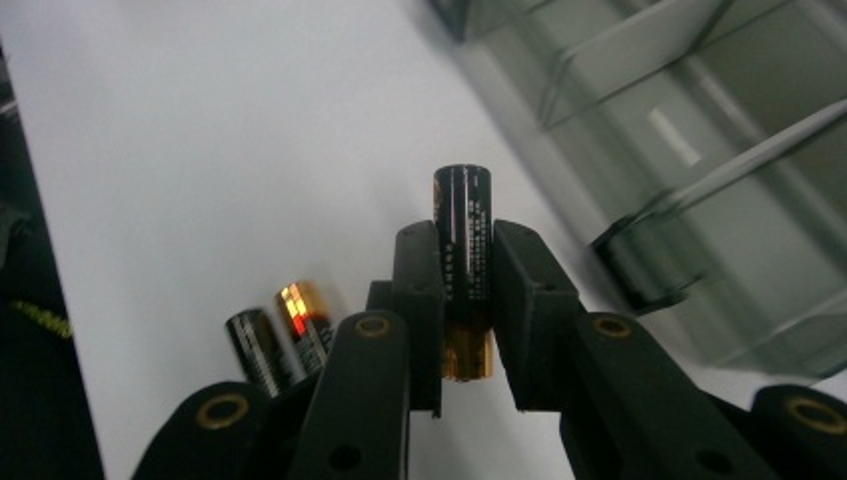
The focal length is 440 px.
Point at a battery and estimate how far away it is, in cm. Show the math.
Position in the image: (462, 181)
Endpoints: (462, 164), (464, 380)
Size in the image = sqrt((464 - 462)^2 + (380 - 164)^2) = 216 px
Real size: about 4.8 cm
Distance from the camera = focal length * real size / size in the image = 440 * 4.8 / 216 = 9.8 cm
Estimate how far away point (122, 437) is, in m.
0.146
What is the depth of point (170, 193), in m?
0.168
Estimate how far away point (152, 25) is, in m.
0.192
